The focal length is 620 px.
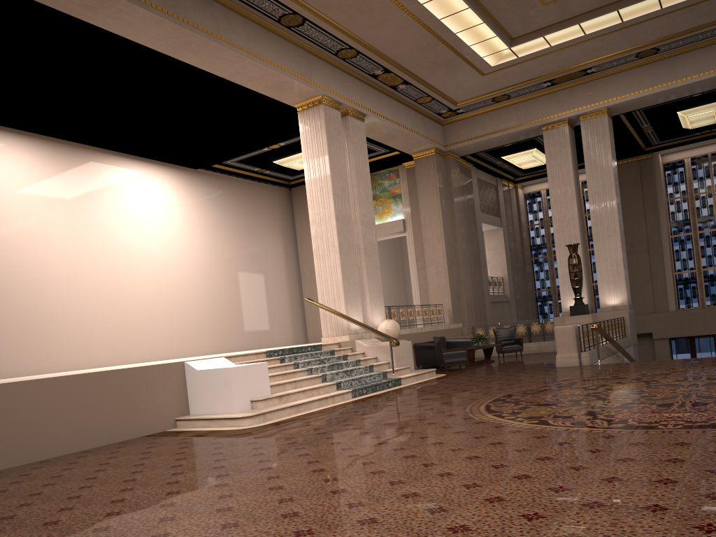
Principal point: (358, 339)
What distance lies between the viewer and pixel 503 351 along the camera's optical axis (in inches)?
658

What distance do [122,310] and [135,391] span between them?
747 centimetres

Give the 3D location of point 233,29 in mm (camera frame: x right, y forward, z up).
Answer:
(-2235, 11032, 5543)

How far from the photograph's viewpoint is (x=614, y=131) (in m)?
18.7

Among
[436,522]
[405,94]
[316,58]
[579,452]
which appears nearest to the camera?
[436,522]

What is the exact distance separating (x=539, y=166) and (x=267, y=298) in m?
11.1

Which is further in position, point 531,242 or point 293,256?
point 531,242

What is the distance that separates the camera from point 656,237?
2201 cm

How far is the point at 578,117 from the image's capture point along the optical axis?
16.9 metres

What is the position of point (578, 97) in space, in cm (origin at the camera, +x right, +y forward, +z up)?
(594, 1659, 651)

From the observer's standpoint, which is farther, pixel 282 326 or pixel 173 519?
pixel 282 326

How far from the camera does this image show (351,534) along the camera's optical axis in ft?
10.9

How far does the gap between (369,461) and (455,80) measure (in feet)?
43.8

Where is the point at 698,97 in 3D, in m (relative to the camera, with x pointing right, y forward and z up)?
(9.29, 16.82, 6.60)

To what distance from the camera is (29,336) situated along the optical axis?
13286 millimetres

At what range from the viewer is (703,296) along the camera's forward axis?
21.9 meters

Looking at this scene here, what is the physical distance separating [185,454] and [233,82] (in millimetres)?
8516

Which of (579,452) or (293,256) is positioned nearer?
(579,452)

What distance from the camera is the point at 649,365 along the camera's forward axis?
1065 cm

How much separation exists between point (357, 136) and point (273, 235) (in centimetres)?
669

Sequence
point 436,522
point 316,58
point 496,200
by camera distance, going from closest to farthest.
point 436,522 < point 316,58 < point 496,200

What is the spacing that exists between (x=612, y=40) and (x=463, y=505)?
14.5m

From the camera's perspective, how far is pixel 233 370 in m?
8.87
